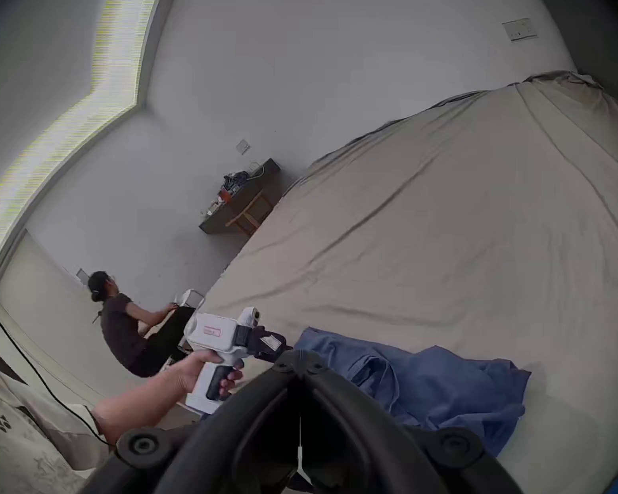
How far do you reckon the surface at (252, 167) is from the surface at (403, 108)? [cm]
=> 146.2 cm
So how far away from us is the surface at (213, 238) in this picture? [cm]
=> 233.4 cm
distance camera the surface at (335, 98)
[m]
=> 1.212 m
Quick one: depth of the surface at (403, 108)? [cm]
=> 107.4 cm
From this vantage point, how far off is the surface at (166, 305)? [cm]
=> 195.4 cm
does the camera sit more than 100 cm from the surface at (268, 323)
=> No
